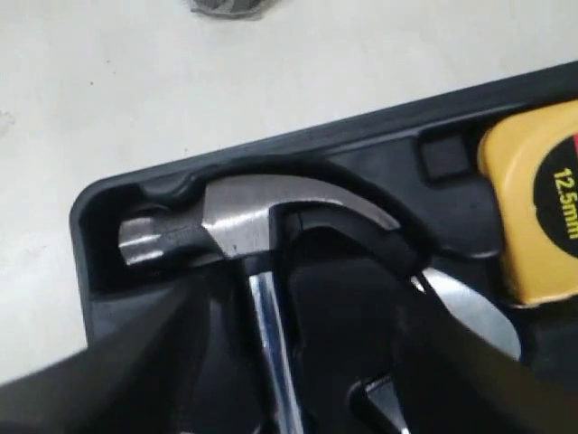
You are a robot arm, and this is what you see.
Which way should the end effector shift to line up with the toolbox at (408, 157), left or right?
Right
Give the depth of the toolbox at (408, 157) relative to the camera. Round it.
0.14 m
